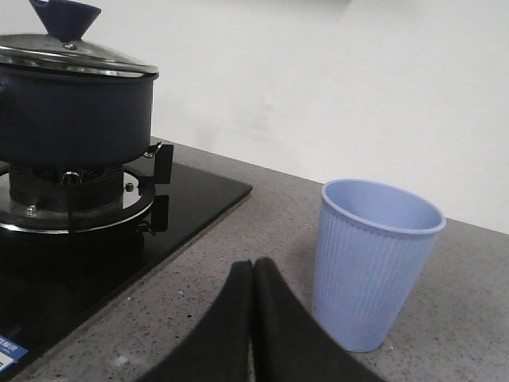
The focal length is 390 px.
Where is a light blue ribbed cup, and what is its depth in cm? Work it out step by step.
Position in the image: (380, 230)
Endpoints: (319, 239), (411, 288)
Apparent size = √((411 − 319)² + (288 − 239)²) = 104 px
Real size ≈ 6.8 cm
Depth = focal length × real size ÷ apparent size = 390 × 6.8 ÷ 104 = 25.5 cm
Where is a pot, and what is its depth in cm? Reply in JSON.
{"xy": [76, 97], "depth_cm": 32.3}
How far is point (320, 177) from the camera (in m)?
0.60
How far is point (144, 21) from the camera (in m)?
0.64
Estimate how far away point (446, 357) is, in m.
0.29
